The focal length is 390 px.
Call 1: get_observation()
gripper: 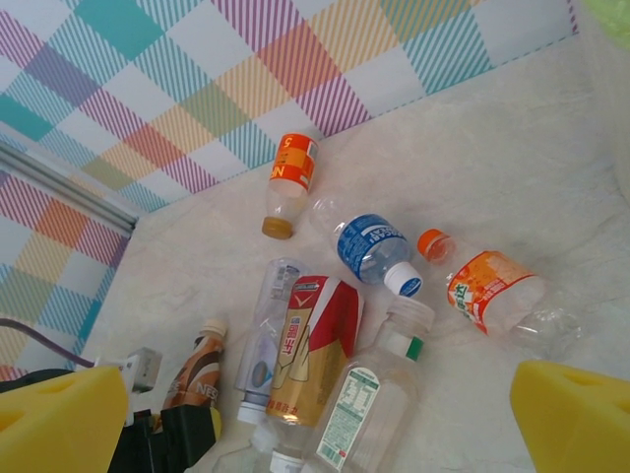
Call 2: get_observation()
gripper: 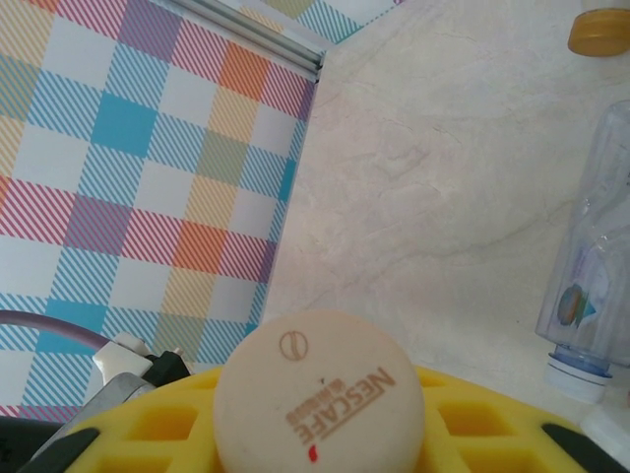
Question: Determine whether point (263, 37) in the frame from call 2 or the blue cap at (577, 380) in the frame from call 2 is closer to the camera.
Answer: blue cap at (577, 380) in the frame from call 2

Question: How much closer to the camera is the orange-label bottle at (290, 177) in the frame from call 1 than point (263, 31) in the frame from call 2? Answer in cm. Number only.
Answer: 18.8

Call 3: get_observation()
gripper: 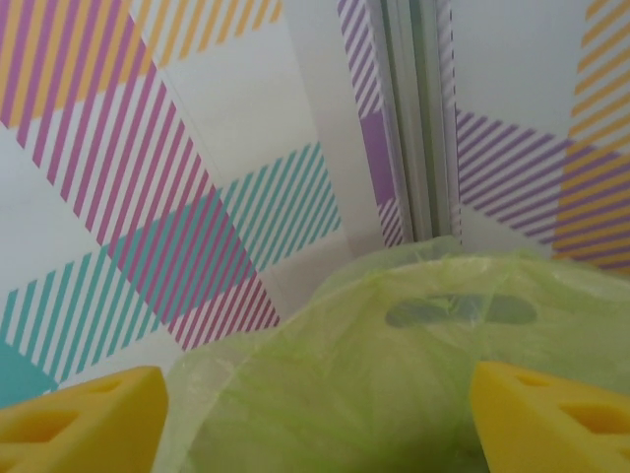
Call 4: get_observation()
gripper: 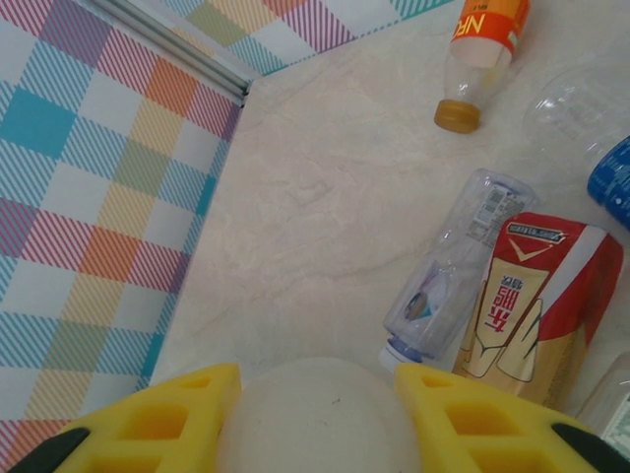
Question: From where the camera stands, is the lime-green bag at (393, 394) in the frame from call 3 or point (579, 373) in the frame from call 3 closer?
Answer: point (579, 373) in the frame from call 3

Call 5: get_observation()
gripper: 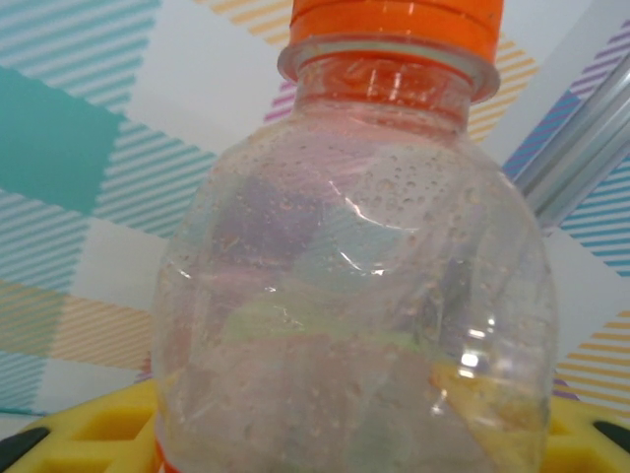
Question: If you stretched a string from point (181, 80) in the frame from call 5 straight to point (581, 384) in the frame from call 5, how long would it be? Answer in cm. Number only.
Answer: 37.1

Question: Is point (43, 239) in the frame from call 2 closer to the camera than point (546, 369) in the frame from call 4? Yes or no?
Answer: No

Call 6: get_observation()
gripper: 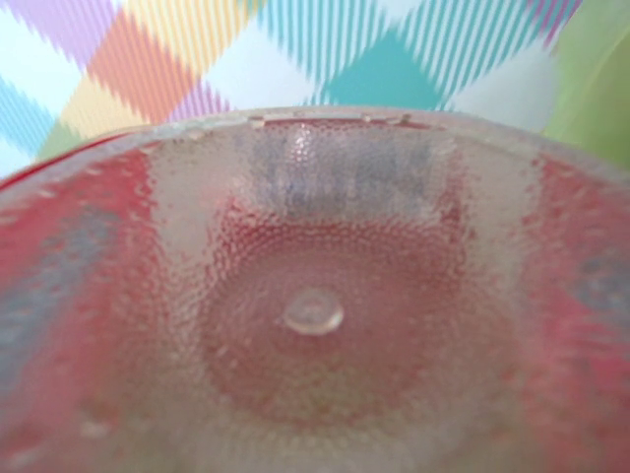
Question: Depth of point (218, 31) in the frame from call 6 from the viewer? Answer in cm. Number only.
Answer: 35.4

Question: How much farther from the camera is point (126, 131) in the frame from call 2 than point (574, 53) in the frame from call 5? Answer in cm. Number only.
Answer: 34.9

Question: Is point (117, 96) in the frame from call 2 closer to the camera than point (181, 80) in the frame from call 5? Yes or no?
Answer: No

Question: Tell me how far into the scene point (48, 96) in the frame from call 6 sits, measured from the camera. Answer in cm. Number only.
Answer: 42.9

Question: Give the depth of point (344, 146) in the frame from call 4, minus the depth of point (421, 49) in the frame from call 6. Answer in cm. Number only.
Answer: 17.1

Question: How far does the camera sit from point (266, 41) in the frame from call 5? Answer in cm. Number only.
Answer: 25.3

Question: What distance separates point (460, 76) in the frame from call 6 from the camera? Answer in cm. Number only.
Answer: 35.4

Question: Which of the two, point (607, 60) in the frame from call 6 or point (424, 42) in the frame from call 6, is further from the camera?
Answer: point (424, 42) in the frame from call 6

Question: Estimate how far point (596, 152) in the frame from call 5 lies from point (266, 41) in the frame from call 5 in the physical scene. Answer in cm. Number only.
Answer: 28.7

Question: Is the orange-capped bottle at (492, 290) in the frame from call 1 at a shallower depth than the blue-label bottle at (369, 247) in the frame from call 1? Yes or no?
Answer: Yes

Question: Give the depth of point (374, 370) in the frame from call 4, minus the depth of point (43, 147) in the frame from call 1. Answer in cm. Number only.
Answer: -39.6

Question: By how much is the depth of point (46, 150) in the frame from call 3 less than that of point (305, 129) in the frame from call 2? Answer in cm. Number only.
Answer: 59.2

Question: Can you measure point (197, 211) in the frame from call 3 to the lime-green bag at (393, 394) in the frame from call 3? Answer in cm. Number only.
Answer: 19.7

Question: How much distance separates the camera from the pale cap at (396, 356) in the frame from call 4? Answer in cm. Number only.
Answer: 32.0

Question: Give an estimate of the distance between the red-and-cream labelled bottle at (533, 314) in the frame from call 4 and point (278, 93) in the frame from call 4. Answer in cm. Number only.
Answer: 57.7

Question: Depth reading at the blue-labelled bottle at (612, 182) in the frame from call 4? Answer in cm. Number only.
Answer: 23.5

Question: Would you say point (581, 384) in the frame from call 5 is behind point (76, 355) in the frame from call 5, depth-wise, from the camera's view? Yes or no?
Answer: No

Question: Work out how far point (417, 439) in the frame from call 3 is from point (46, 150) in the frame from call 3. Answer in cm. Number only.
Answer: 33.3

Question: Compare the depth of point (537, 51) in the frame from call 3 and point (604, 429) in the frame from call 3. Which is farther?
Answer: point (537, 51) in the frame from call 3

